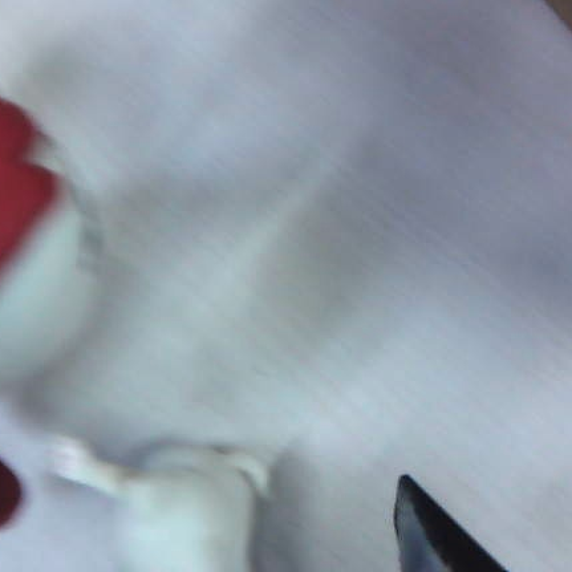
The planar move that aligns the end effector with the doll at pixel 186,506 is 0 mm right and 40 mm down.
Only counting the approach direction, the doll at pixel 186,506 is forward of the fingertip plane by 25 mm.
